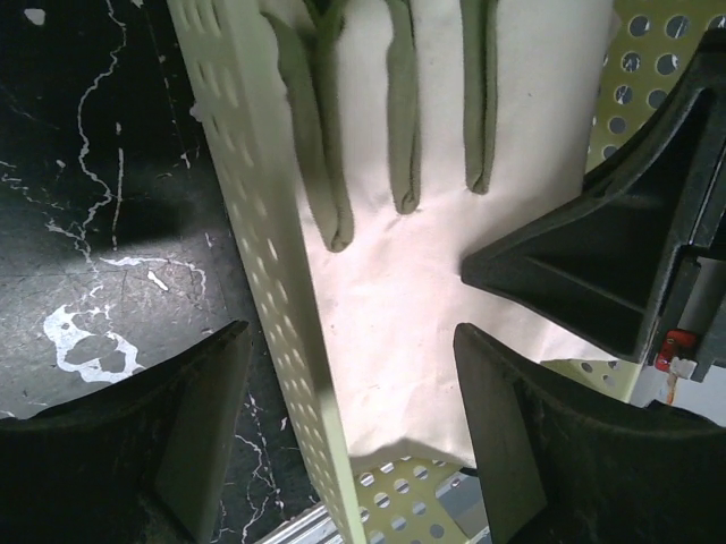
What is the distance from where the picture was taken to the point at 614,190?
0.462 ft

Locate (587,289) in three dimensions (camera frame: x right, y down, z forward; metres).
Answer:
(0.088, 0.005, 0.168)

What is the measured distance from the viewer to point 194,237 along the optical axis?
170mm

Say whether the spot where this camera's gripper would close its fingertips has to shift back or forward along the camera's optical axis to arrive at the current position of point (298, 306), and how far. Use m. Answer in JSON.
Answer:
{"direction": "back", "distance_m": 0.039}

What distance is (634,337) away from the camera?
158 millimetres

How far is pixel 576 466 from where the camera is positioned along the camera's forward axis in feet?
0.219

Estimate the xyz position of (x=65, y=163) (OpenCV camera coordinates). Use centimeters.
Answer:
(-9.0, -3.5, 13.7)

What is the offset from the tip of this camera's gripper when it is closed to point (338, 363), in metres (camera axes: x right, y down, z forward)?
(-0.007, 0.024, 0.068)

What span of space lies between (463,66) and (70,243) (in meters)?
0.149

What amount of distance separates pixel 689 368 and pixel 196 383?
151 millimetres

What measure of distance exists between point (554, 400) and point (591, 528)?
2.1cm

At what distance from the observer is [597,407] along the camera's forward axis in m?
0.078

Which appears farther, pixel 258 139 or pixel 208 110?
pixel 208 110

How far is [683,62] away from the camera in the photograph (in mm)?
189

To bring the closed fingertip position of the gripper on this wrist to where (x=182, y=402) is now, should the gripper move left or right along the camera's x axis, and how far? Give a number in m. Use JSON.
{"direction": "left", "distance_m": 0.035}

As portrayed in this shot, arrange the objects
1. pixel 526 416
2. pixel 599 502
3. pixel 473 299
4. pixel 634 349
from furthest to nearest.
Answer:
pixel 473 299
pixel 634 349
pixel 526 416
pixel 599 502

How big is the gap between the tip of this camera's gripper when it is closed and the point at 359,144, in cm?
6.7

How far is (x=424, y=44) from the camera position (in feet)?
0.494

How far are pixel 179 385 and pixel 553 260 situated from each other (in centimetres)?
14.5

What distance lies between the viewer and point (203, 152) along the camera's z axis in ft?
0.519

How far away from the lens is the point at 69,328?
159 millimetres

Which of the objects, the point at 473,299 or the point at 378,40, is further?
the point at 473,299

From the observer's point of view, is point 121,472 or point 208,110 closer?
point 121,472

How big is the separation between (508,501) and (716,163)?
103 millimetres

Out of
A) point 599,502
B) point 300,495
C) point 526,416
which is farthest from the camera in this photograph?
point 300,495

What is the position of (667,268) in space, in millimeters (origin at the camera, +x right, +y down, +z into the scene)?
(98, -3, 137)

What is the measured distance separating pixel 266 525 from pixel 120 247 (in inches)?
8.14
